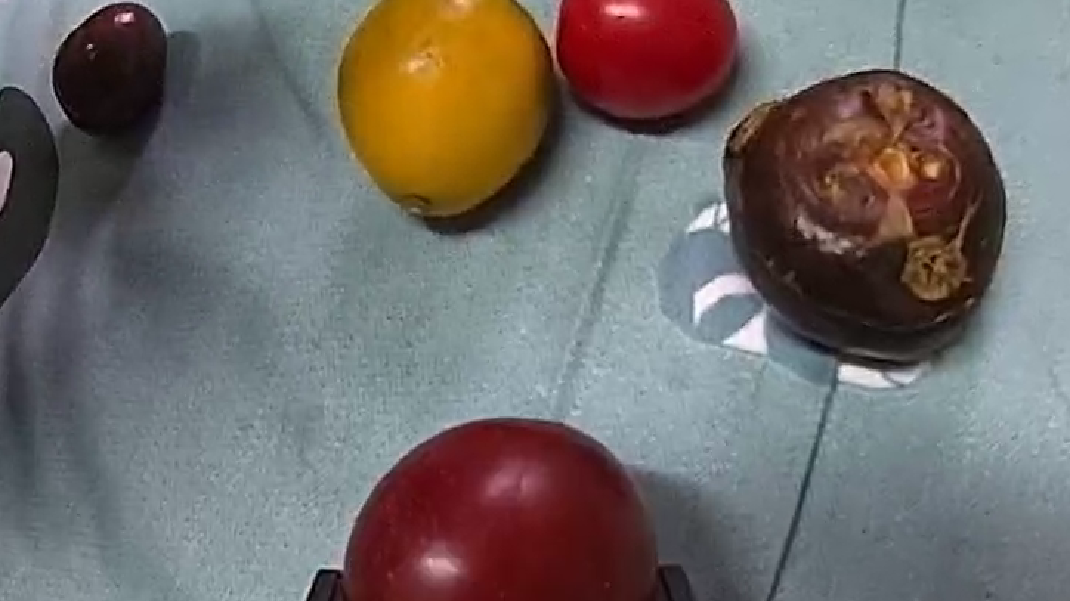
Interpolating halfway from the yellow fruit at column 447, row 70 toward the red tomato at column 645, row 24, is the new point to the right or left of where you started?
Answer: right
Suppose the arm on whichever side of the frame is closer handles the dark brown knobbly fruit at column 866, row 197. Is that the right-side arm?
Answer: yes
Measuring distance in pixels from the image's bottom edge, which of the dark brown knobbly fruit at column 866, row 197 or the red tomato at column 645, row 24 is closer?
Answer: the dark brown knobbly fruit
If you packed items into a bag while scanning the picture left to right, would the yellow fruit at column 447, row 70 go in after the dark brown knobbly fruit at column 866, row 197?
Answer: no
